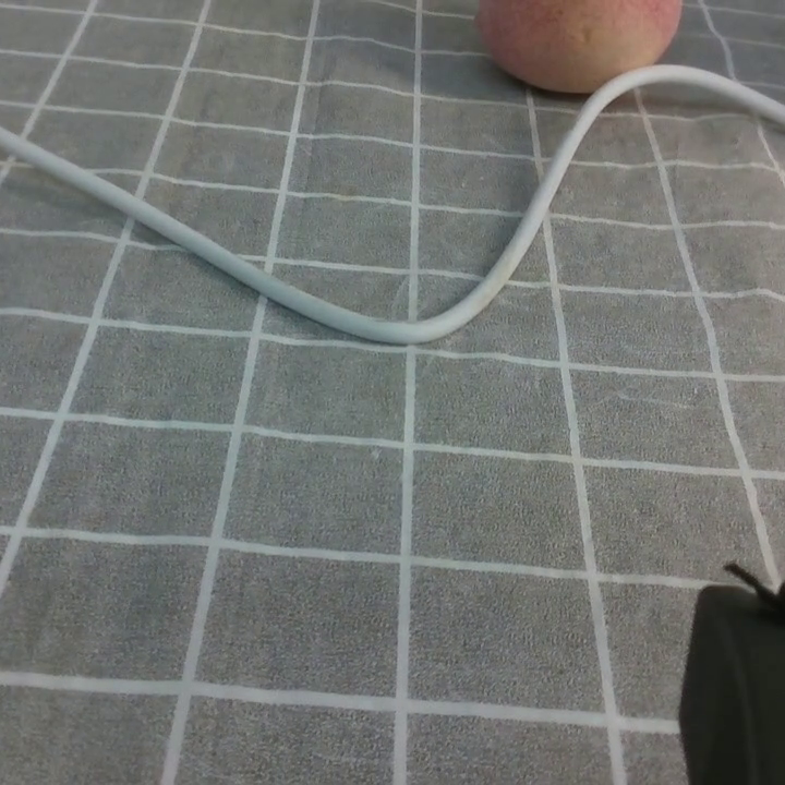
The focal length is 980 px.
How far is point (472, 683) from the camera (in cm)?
23.0
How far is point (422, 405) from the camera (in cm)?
28.8
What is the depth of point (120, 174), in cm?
35.0
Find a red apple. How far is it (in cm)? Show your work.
Position in the image: (562, 41)
Edge pixels: (486, 46), (666, 46)
Size in pixels = 666 - 486 = 180 px
Real size ≈ 7.2 cm
Depth = focal length * real size / size in pixels = 980 * 7.2 / 180 = 39.2 cm
